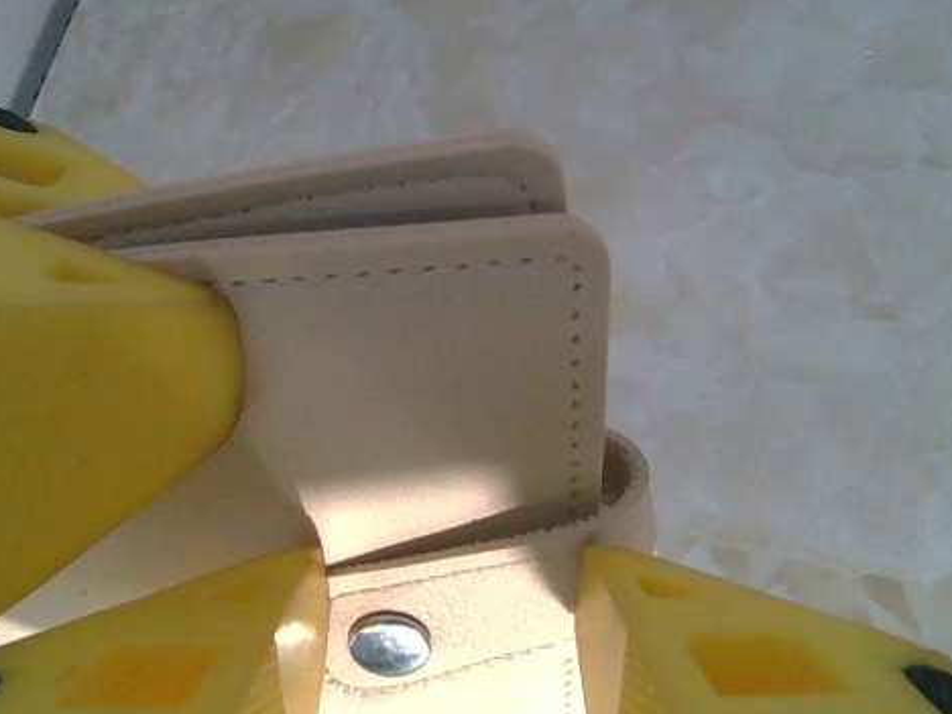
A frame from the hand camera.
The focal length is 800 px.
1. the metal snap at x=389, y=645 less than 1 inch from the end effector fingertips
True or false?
True
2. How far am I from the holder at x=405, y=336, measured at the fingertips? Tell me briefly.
The gap from the gripper tips to the holder at x=405, y=336 is around 34 millimetres.
